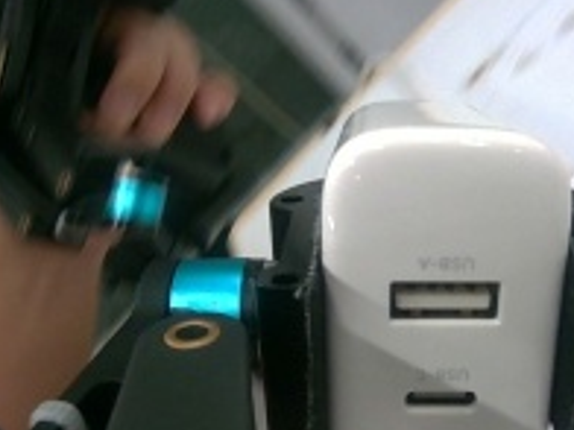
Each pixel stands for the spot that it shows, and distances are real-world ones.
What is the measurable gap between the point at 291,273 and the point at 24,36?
17.4 cm

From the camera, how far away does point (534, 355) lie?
0.087 m

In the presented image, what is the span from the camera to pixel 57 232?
0.707ft

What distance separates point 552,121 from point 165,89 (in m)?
0.201

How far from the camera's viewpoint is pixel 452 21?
1.745ft

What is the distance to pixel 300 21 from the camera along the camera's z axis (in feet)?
6.798

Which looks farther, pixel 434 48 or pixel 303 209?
pixel 434 48

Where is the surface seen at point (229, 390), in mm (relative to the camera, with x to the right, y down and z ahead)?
(-6, 18, 67)

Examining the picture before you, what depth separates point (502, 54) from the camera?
0.425 m

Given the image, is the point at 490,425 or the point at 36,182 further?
the point at 36,182

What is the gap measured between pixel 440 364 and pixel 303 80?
2.307 metres

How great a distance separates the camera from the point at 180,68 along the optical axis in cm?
25.0

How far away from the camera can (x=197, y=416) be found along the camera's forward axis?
6.3cm

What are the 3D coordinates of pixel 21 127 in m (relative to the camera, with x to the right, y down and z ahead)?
(-0.085, -0.028, 0.223)

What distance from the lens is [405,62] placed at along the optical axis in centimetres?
54.7

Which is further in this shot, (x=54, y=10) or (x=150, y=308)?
(x=54, y=10)

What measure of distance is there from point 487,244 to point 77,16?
0.602ft
